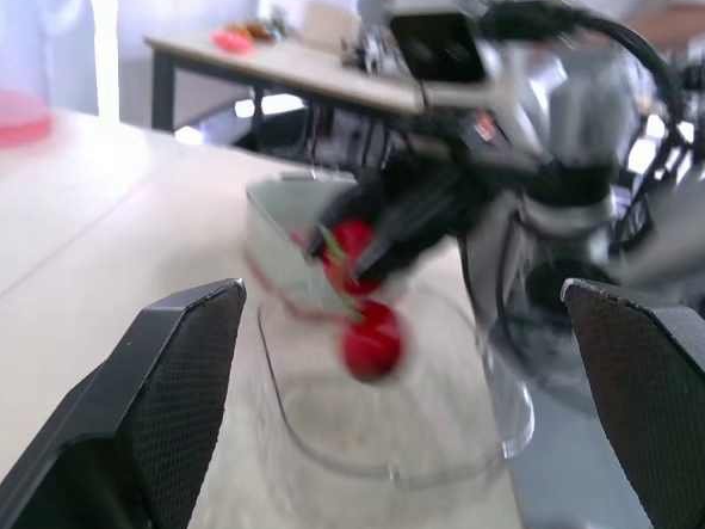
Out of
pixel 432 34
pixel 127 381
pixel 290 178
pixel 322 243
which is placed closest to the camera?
pixel 127 381

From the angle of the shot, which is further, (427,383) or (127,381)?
(427,383)

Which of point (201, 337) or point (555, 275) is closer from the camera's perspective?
point (201, 337)

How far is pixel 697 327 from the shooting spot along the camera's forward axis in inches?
2.68

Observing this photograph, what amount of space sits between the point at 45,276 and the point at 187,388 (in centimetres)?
38.0

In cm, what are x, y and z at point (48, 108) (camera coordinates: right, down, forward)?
(-37.8, -19.5, 58.7)

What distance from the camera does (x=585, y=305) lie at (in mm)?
92

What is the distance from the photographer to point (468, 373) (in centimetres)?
40.5

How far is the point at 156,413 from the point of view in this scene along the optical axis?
0.208 ft

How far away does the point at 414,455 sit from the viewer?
0.318m

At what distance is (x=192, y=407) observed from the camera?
7.4 cm

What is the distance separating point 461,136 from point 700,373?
17.0cm

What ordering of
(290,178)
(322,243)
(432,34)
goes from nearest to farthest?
(432,34) < (322,243) < (290,178)

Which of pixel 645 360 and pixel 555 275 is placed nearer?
pixel 645 360

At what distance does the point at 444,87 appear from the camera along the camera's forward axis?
22.1 centimetres

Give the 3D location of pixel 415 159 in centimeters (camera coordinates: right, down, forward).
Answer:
(3.2, -5.3, 23.5)

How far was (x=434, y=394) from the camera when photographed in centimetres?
37.3

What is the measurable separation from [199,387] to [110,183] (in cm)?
53.4

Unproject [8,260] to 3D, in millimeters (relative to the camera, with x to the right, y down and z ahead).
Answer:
(-280, -3, 386)

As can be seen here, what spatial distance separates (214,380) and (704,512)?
0.248ft

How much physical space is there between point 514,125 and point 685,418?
176 millimetres

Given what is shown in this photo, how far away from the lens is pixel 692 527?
0.207 ft

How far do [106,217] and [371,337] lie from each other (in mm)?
355
